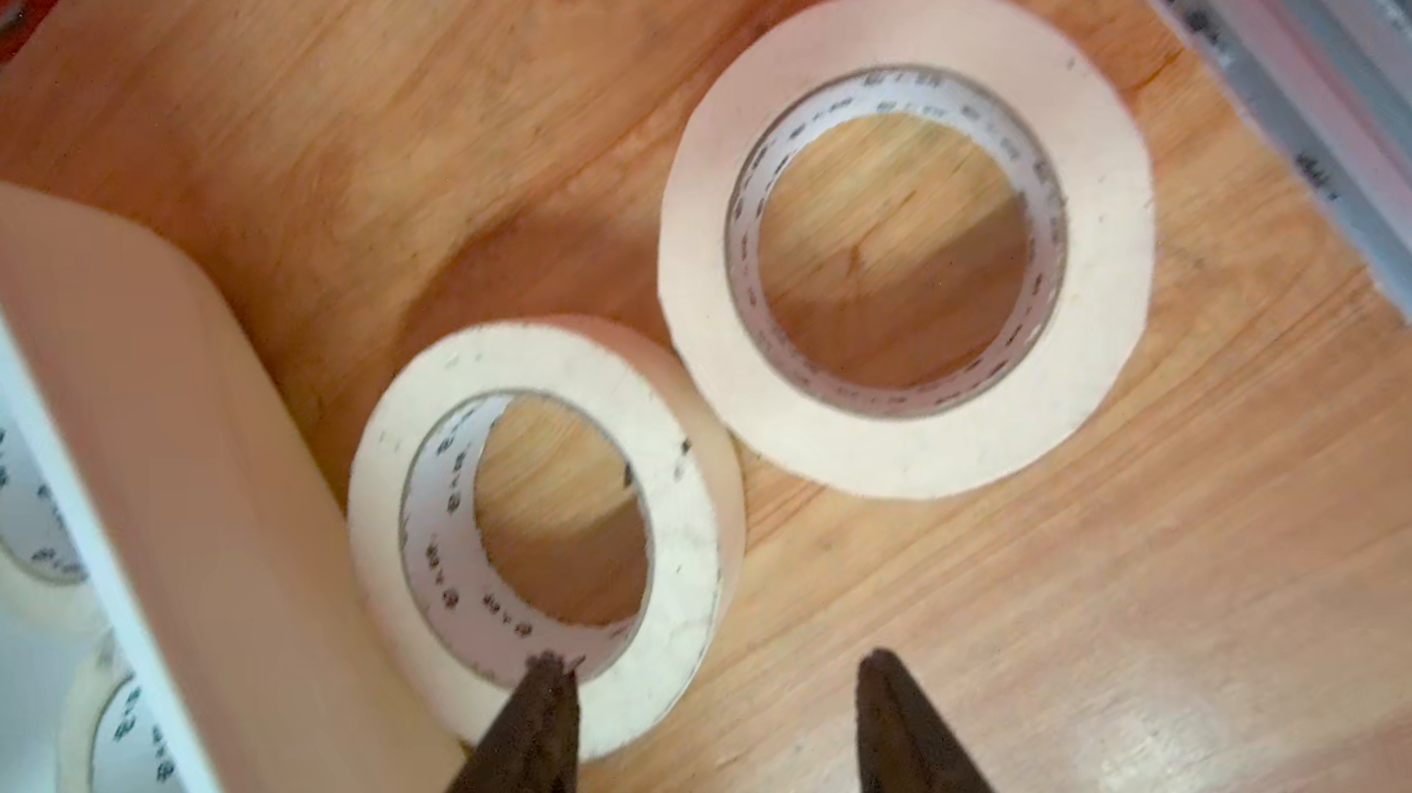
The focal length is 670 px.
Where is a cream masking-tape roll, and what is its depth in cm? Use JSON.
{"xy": [943, 53], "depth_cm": 16.4}
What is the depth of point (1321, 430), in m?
0.174
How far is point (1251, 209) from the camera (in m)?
0.178
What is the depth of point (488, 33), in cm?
23.3
